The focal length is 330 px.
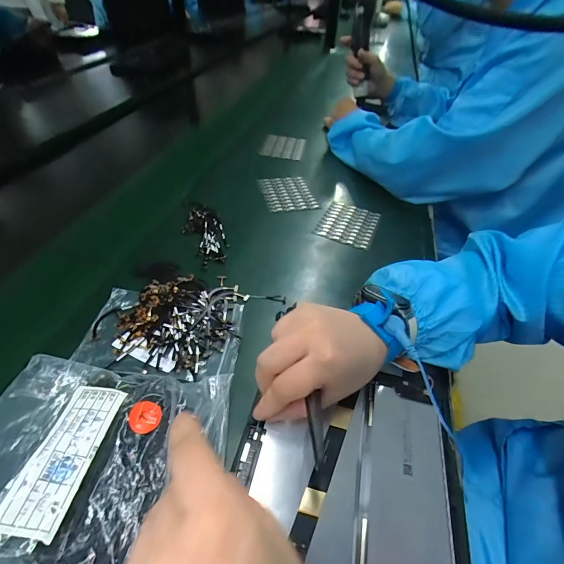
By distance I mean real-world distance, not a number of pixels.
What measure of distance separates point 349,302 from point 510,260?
16.2cm

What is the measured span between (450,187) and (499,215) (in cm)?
12.1

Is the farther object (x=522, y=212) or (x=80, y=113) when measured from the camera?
(x=80, y=113)

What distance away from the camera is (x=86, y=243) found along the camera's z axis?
43.4cm

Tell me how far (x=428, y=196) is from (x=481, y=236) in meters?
0.21

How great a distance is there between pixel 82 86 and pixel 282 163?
3.971 feet

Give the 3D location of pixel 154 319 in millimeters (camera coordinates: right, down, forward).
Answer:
(-131, 38, 335)

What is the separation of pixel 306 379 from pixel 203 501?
10.6 centimetres

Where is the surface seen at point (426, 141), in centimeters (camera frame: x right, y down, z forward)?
(20.5, -20.0, 46.3)

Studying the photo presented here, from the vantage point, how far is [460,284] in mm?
280

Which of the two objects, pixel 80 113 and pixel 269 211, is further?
pixel 80 113

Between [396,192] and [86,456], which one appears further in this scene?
[396,192]

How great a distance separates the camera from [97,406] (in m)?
0.25

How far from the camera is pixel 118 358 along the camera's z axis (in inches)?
12.03

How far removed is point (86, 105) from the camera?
141.6cm

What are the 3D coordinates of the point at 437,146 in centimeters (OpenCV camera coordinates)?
(21.8, -19.0, 45.8)

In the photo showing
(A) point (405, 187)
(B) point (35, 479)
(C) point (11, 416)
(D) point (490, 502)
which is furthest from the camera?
(A) point (405, 187)

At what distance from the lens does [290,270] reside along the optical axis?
413 mm

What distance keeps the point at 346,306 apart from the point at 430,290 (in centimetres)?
11.5

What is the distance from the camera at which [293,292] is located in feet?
1.26

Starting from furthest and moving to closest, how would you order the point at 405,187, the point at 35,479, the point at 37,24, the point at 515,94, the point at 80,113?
1. the point at 80,113
2. the point at 37,24
3. the point at 405,187
4. the point at 515,94
5. the point at 35,479

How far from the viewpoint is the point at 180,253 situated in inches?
16.35

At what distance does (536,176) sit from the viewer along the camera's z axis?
49.8cm
